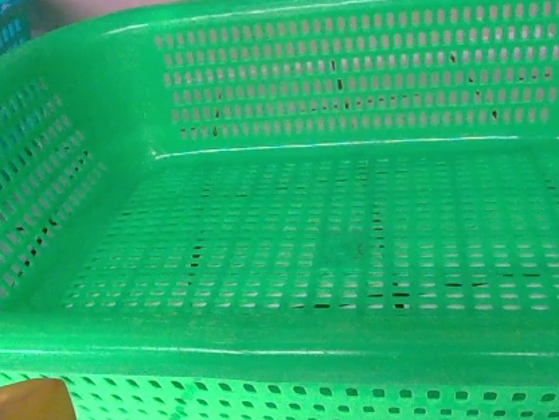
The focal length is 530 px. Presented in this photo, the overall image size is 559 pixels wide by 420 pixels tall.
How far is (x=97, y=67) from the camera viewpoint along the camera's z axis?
0.344 meters

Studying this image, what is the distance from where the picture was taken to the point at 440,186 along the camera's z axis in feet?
0.973

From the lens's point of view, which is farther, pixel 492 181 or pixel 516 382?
pixel 492 181

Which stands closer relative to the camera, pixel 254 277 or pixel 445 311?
pixel 445 311

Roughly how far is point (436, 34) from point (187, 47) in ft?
0.500

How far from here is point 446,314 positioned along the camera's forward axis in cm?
22.5

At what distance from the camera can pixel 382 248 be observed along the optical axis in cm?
26.5

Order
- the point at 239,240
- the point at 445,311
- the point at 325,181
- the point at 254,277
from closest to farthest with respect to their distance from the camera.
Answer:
1. the point at 445,311
2. the point at 254,277
3. the point at 239,240
4. the point at 325,181

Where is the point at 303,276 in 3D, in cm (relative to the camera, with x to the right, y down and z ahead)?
(1.2, 3.2, 25.9)

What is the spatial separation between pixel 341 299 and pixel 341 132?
0.452 ft

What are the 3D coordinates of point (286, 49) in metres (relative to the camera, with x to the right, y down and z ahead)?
(0.005, -0.098, 0.324)

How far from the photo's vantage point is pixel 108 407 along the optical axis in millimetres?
193

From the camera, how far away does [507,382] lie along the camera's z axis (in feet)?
0.377

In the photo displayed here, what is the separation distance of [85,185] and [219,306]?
0.131 m

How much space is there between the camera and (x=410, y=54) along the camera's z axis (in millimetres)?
311

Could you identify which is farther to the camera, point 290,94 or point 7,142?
point 290,94

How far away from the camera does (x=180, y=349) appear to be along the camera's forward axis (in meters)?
0.133

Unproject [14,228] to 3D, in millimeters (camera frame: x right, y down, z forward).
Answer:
(-133, 9, 275)

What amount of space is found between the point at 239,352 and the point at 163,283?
0.508 ft

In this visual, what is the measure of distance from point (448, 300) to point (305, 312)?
6.4 centimetres

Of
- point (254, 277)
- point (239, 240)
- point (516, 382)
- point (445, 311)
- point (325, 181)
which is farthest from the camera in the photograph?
point (325, 181)

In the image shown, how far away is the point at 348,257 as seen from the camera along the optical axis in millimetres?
264

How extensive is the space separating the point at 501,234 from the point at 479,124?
0.310 feet
